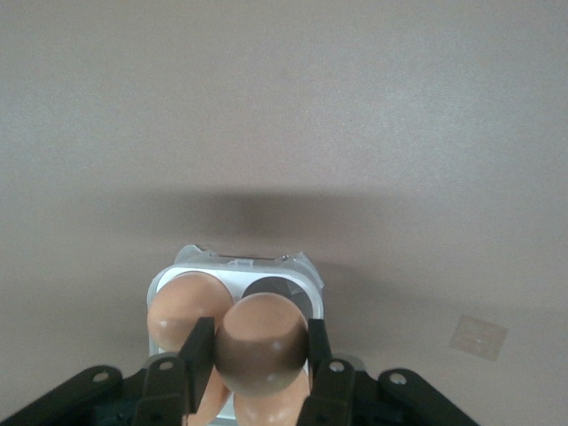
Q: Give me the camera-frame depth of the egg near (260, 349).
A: The z-distance from the camera to the egg near (260, 349) is 139 mm.
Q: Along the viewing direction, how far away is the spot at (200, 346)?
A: The spot at (200, 346) has a depth from the camera of 133 mm.
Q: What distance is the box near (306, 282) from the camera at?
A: The estimated depth of the box near (306, 282) from the camera is 191 mm.
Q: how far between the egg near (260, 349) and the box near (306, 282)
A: Measured point to point, the egg near (260, 349) and the box near (306, 282) are 59 mm apart.
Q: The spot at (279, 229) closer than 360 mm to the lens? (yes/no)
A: yes
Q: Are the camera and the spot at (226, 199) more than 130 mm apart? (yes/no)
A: yes
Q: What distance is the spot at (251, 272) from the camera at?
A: Looking through the camera, the spot at (251, 272) is about 197 mm away.
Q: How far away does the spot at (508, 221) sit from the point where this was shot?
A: The camera sees the spot at (508, 221) at a depth of 201 mm.
